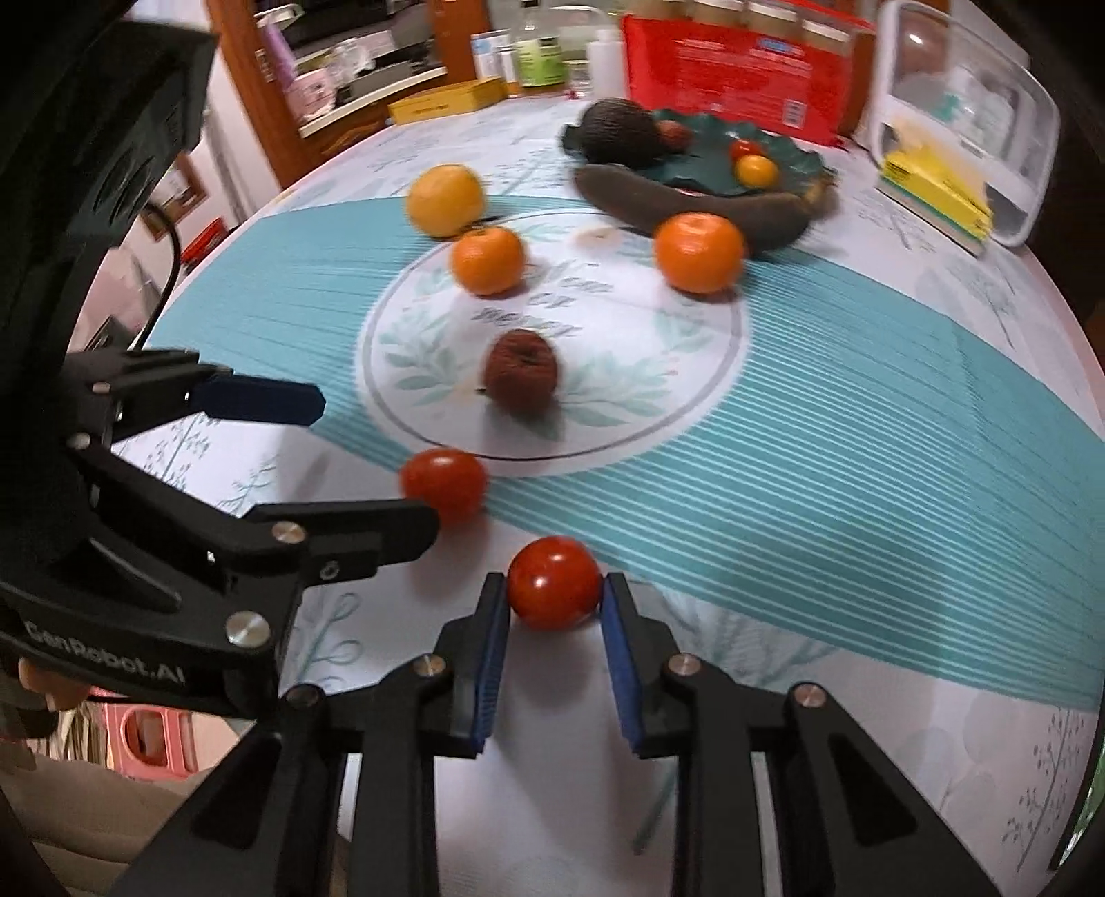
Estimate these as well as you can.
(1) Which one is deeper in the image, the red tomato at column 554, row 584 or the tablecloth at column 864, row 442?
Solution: tablecloth
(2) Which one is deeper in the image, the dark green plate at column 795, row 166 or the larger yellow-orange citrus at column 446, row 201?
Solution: dark green plate
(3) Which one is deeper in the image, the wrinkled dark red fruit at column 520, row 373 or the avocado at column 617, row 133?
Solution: avocado
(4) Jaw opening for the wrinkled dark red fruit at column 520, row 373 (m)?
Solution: 0.028
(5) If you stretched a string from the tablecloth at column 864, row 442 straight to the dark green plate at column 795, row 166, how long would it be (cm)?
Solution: 29.8
